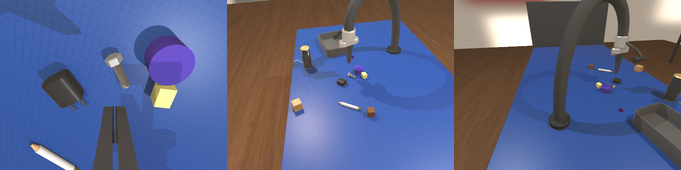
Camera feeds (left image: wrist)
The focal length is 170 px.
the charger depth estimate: 20.7 cm
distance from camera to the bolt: 20.5 cm
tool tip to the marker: 23.8 cm
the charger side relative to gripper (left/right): Left
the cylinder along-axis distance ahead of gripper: 6.3 cm
